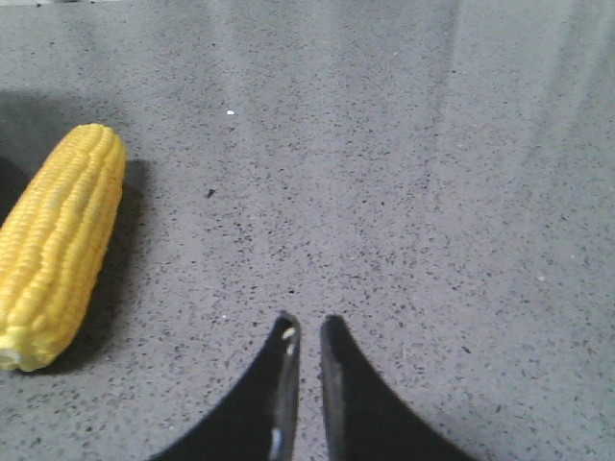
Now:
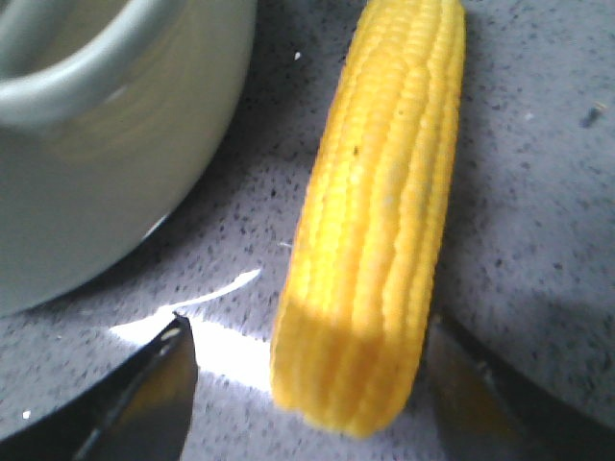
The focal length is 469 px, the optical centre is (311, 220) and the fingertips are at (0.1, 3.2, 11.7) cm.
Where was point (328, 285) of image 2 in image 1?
[3, 247]
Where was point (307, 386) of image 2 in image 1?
out of view
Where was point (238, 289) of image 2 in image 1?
out of view
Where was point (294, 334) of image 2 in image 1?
out of view
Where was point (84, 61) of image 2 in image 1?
out of view
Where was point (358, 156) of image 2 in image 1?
[37, 188]
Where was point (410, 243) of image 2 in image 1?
[68, 222]
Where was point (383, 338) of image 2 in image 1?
[39, 267]
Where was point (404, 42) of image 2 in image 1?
[75, 145]
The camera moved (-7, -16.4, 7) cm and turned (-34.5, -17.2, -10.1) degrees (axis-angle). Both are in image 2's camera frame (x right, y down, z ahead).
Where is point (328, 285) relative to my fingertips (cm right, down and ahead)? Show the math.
Match in image 1: (3, 247)
Lens distortion: small
Corrected for the turn = (3, 247) rotated by (34.5, 17.2, 10.1) degrees = (167, -94)
Shift in y = -94 - 285 = -379 px
Pixels from centre = -94 - 220 = -314 px
Depth = (focal length * move down - pixels from centre * move ahead) / shift = (469 * (-16.4) - (-314) * 7) / (-379) = (-7691.6 - (-2198)) / (-379) = -5493.6 / (-379) = 14.5 cm
Right of the camera = (x - centre x) * depth / focal length = (328 - 311) * 14.5 / 469 = 0.5 cm
Down from the camera = (y - centre y) * depth / focal length = (285 - 220) * 14.5 / 469 = 2.0 cm
From the fingertips = (right, down, depth) - fingertips = (0.5, 2.0, 14.5) - (0.1, 3.2, 11.7) = (0.4, -1.2, 2.8) cm
Would closing now pinch that exact spot? no
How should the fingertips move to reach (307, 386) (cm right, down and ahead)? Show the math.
Match in image 1: out of view, so can't triangulate
Estimated depth ~ 14.6 cm
Right of the camera = (x - centre x) * depth / focal length = (307 - 311) * 14.6 / 469 = -0.1 cm
Down from the camera = (y - centre y) * depth / focal length = (386 - 220) * 14.6 / 469 = 5.2 cm
From the fingertips = (right, down, depth) - fingertips = (-0.1, 5.2, 14.6) - (0.1, 3.2, 11.7) = (-0.2, 2.0, 2.9) cm
Would closing now pinch that exact spot? no
